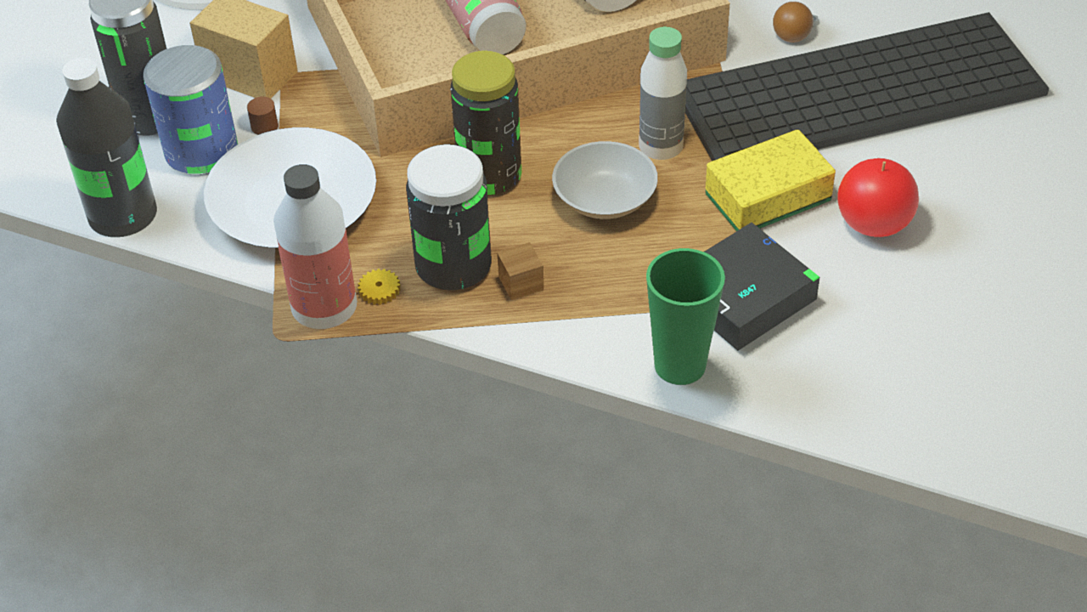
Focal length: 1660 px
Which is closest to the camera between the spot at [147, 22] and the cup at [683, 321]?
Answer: The cup at [683, 321] is closer.
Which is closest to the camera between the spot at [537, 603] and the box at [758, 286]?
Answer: The box at [758, 286] is closer.
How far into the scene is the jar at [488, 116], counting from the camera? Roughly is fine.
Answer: Close to 1.5 m.
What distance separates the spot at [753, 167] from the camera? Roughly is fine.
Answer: About 1.6 m.
